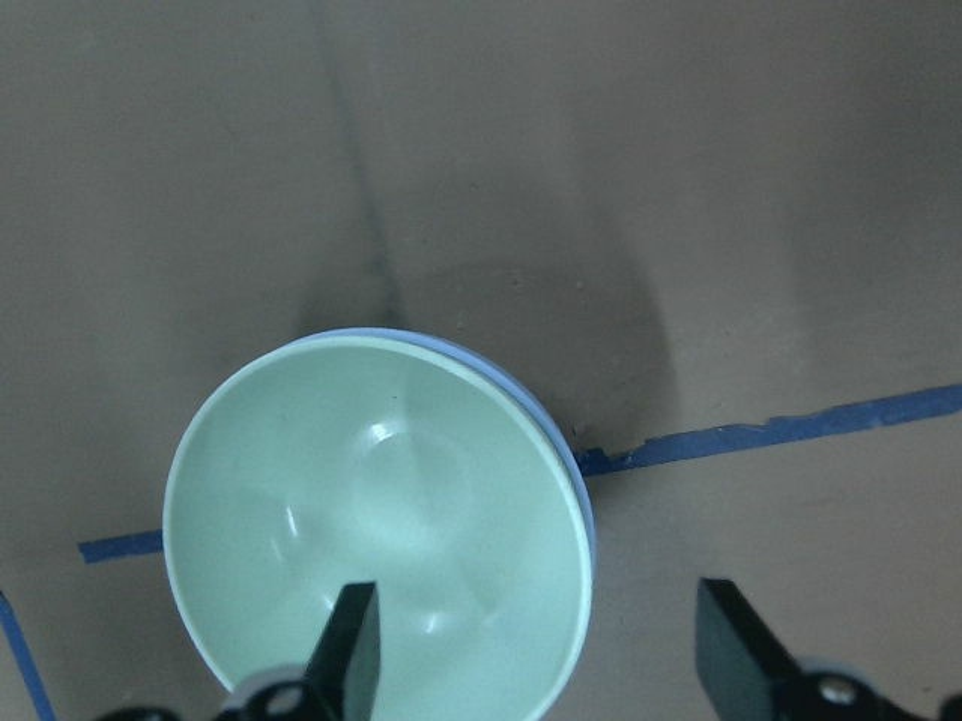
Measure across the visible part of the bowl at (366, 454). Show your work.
Actual size ~ 13.5 cm
Edge pixels: (163, 524), (592, 524)
Apparent size = 592 - 163 = 429 px
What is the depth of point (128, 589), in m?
0.309
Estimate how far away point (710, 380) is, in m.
0.242
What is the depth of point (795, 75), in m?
0.217
